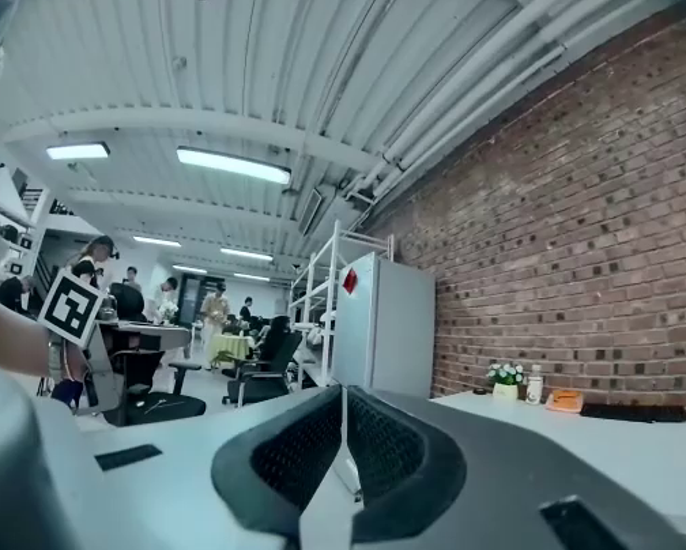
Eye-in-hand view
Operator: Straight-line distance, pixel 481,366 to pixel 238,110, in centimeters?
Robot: Best guess: 276.9 cm.
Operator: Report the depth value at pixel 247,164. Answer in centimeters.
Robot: That's 176.3 cm.
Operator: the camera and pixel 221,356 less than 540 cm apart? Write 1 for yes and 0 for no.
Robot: 1
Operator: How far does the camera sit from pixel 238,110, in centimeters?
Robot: It's about 154.0 cm away.
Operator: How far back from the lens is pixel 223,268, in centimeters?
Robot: It's 479.1 cm away.
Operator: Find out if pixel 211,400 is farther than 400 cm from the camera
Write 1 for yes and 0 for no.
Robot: 0
